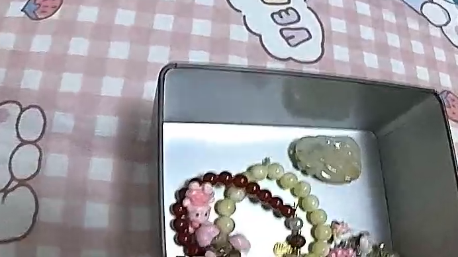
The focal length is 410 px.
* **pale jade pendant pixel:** [325, 158]
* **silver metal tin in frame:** true
